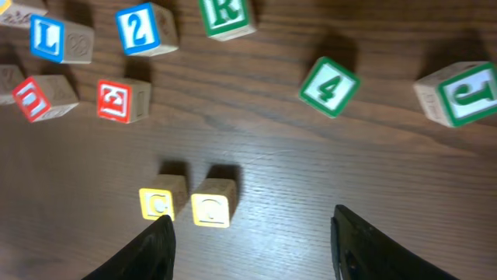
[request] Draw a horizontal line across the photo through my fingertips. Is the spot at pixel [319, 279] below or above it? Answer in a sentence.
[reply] The spot at pixel [319, 279] appears below the fingertips in the photo.
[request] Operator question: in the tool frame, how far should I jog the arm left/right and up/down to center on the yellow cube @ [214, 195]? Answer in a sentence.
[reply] You'd move 2.5 centimeters left and 5.3 centimeters down.
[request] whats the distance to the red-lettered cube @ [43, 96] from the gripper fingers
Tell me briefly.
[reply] 21.6 centimeters.
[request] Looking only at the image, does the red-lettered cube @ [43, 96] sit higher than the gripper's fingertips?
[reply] Yes.
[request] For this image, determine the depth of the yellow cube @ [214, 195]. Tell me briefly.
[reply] Roughly 20.1 centimeters.
